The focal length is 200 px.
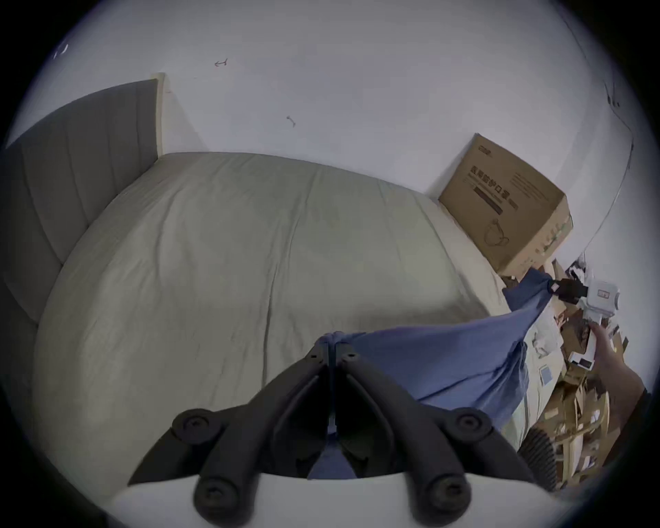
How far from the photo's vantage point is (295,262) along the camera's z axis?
37.1cm

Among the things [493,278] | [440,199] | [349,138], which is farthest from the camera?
[440,199]

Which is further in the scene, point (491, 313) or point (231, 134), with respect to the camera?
point (231, 134)

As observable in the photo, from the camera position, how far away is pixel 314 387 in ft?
0.24

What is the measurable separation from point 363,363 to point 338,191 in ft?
2.06

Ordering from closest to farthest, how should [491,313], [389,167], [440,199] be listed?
[491,313] → [389,167] → [440,199]

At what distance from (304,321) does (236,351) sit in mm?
112

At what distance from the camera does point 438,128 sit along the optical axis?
0.71m

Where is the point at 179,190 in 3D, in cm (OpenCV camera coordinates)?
(-42.4, -20.9, 41.8)

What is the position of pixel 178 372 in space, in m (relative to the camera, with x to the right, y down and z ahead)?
(-0.201, 0.142, 0.181)

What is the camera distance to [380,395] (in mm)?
61

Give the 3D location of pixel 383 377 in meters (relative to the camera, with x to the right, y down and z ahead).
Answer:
(0.023, 0.048, 0.072)

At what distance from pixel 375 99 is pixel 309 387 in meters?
0.93

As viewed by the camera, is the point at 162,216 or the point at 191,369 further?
the point at 162,216

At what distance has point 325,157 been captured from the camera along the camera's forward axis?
794 mm

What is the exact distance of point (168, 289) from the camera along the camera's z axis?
9.79 inches

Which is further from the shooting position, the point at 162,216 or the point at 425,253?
the point at 425,253

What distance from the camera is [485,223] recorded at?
0.74m

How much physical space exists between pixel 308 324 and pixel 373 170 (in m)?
0.84

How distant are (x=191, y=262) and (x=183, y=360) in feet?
0.58

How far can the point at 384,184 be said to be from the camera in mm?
855

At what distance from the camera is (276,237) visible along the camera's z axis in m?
0.40

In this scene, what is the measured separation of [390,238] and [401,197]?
385 mm
